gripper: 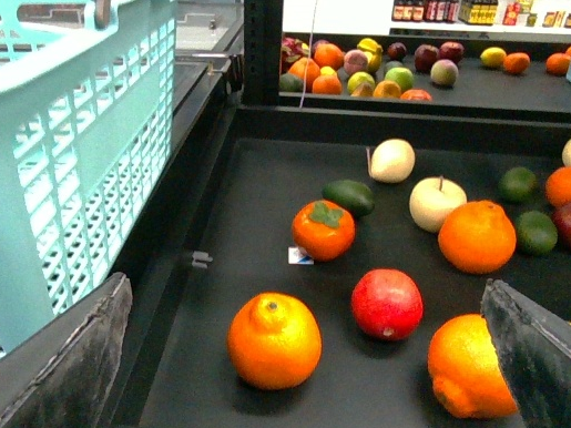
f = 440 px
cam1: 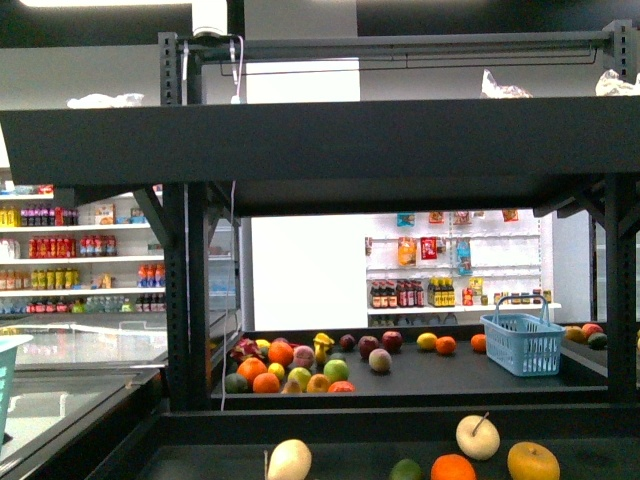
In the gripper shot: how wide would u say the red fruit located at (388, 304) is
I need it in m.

0.083 metres

